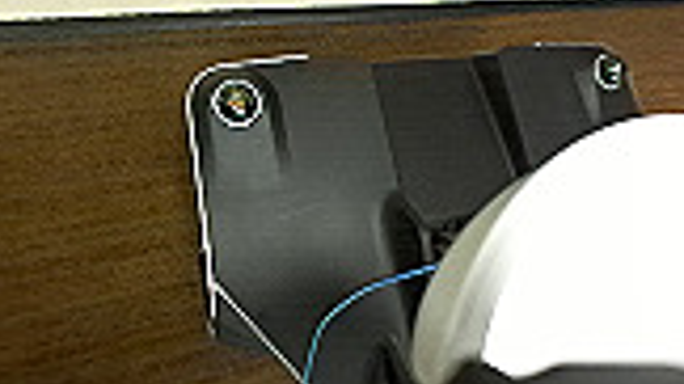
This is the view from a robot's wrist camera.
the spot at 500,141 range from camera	0.54 meters.
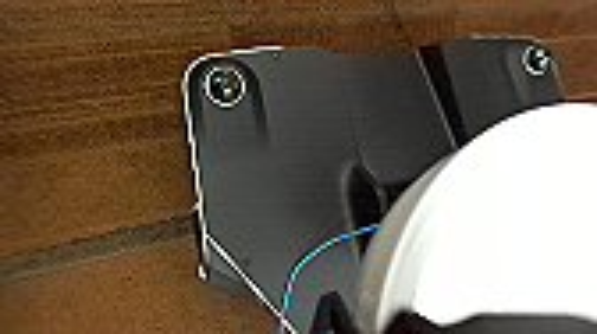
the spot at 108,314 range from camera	0.64 meters.
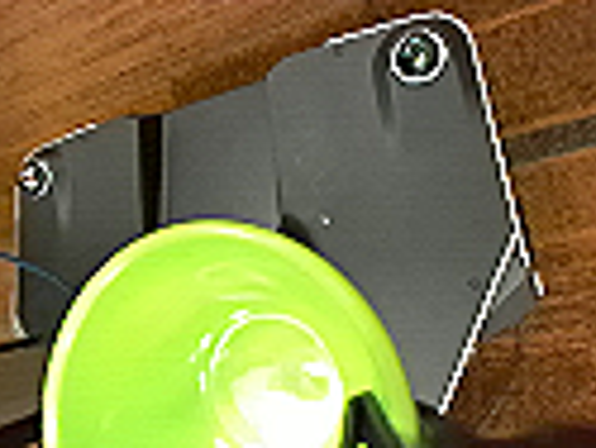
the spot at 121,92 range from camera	0.94 meters.
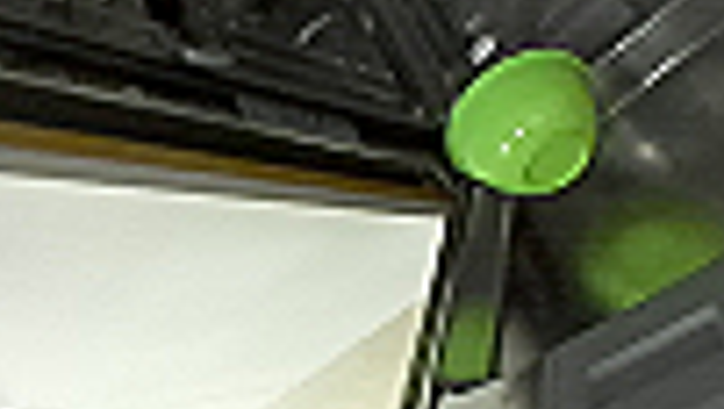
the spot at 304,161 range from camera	0.53 meters.
